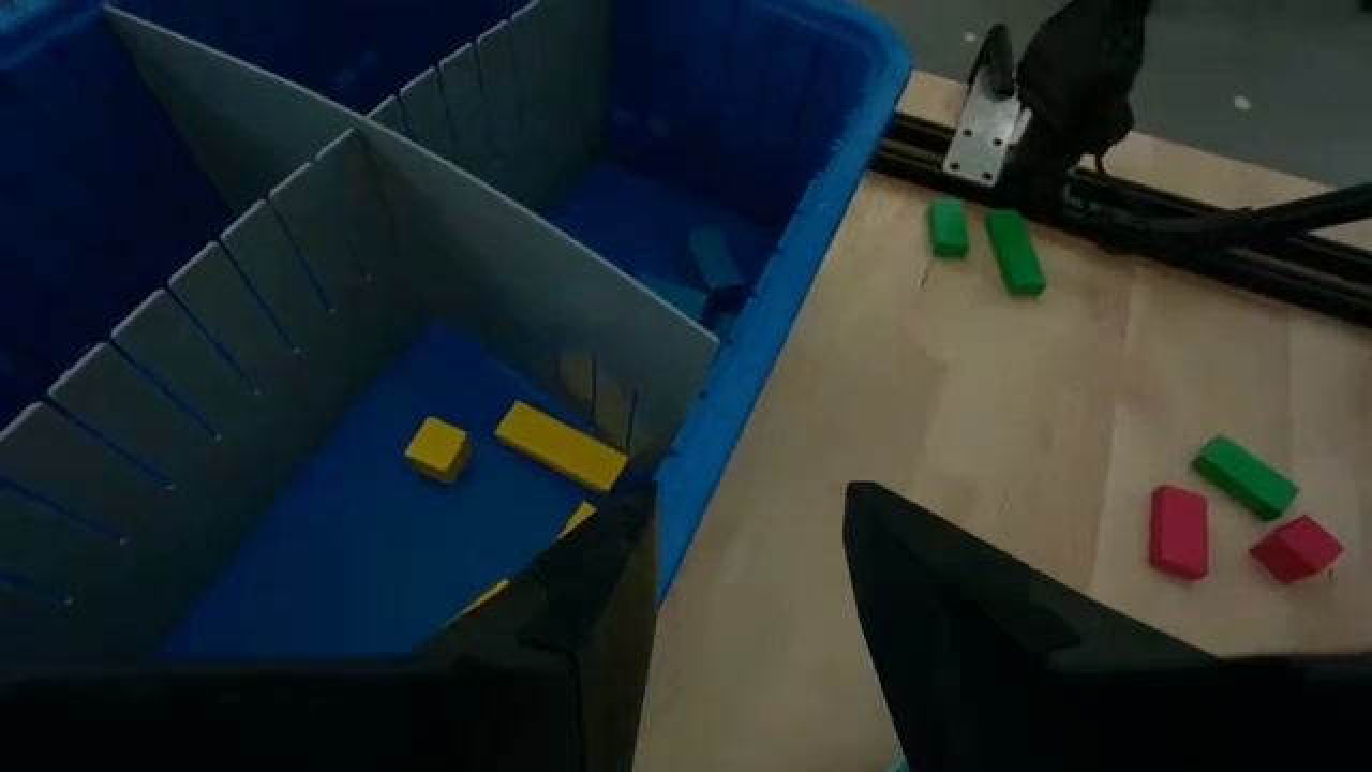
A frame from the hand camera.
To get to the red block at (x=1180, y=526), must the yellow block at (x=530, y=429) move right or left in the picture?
right
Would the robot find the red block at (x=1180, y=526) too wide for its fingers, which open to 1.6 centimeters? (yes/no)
yes
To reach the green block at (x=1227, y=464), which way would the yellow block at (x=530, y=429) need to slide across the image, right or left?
right
